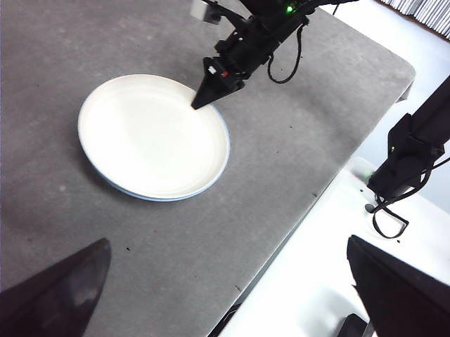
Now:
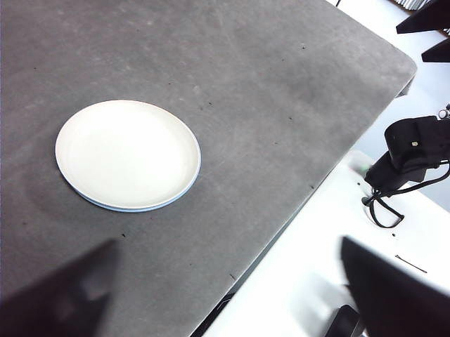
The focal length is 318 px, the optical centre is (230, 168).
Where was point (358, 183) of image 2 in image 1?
[361, 190]
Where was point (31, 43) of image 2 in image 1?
[33, 62]
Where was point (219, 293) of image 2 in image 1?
[225, 304]
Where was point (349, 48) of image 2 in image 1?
[347, 56]
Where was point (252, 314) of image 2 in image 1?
[259, 325]
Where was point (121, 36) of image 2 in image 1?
[122, 52]
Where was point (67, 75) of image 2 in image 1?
[70, 91]
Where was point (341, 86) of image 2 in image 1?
[340, 93]
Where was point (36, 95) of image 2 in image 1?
[39, 112]
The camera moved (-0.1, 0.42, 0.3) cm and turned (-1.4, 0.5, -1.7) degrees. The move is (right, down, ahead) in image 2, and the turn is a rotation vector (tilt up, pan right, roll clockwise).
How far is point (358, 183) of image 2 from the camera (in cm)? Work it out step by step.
Match in image 1: (361, 190)
Lens distortion: small
Without the rotation = (361, 190) rotated by (1.4, -0.5, 1.7) degrees = (357, 186)
Shift in y = 186 − 183 = 3 px, too small to triangulate
Depth by eye ≈ 58.8 cm
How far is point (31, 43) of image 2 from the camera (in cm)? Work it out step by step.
Match in image 1: (33, 62)
Lens distortion: small
Without the rotation = (33, 62) rotated by (1.4, -0.5, 1.7) degrees = (31, 47)
Shift in y = 47 − 43 = 4 px, too small to triangulate
Depth by eye ≈ 58.7 cm
